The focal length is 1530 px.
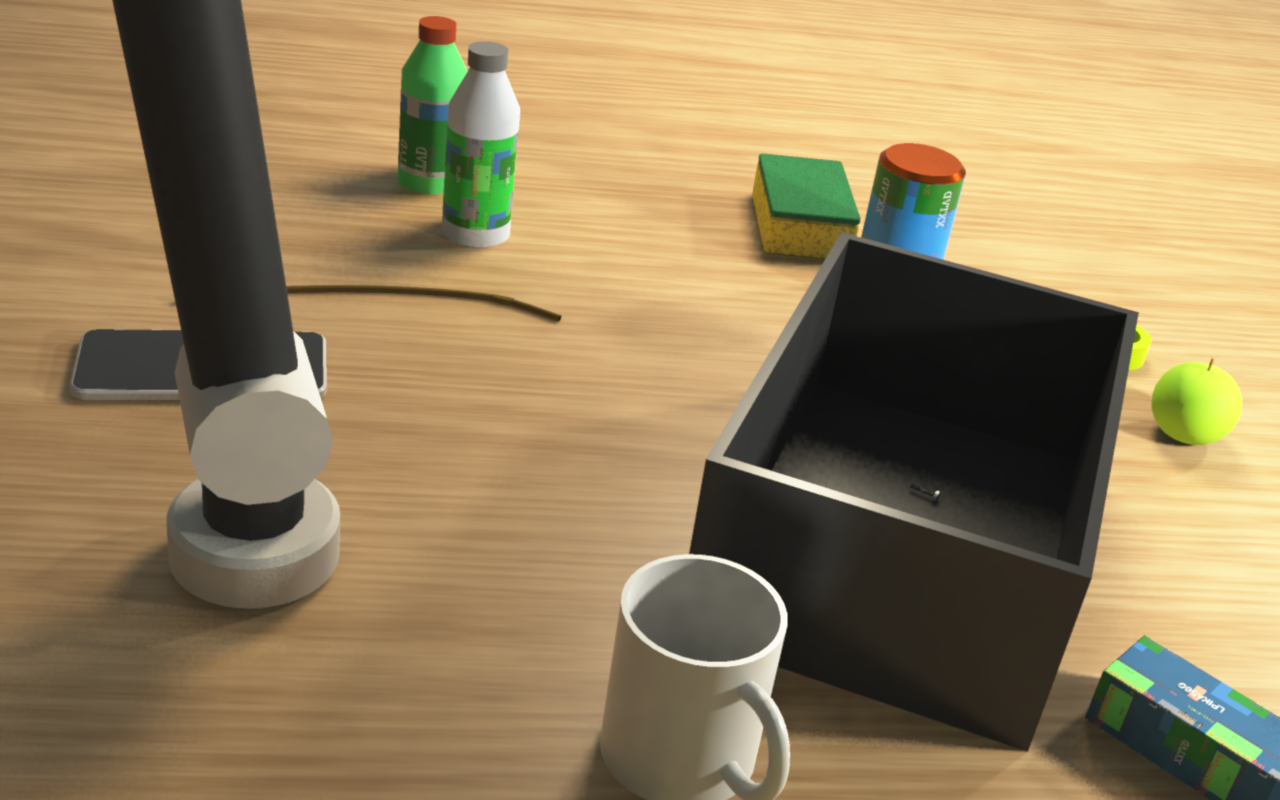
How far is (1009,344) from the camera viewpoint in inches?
40.28

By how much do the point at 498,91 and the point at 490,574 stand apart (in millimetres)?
428

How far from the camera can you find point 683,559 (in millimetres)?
761

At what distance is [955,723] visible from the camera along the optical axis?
819 millimetres

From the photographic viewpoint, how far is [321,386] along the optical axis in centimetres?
100.2

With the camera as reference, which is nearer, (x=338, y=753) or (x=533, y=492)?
(x=338, y=753)

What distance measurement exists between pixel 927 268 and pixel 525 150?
47.8 cm

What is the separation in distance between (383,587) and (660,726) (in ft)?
0.688

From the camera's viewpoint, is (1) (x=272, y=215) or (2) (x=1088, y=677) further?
(2) (x=1088, y=677)

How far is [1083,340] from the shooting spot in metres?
1.004

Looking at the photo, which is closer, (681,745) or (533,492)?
(681,745)

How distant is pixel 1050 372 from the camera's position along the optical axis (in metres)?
1.023

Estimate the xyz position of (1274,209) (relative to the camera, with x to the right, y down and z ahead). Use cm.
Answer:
(60.8, -18.3, 146.4)

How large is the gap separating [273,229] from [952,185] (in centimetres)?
57.0

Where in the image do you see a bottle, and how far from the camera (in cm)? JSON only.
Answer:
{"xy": [481, 151], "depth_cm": 116.1}

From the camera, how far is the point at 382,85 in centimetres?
145.2

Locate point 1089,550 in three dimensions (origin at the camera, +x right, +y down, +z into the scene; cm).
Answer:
(22.5, 7.5, 76.5)

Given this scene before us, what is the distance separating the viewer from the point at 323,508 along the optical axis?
2.802 feet
